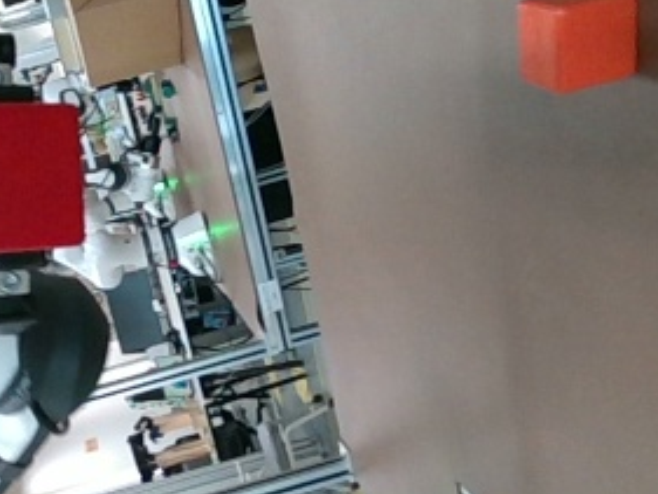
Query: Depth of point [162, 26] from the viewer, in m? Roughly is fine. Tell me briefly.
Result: 2.4 m, roughly.
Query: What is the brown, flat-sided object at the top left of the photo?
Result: A cardboard box
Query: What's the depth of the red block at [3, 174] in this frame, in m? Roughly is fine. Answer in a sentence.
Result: I'd say 0.4 m.
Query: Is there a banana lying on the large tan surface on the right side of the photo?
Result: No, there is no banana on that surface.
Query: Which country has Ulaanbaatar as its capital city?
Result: Ulaanbaatar is the capital city of Mongolia.
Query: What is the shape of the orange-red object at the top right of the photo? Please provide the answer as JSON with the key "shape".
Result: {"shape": "cube"}
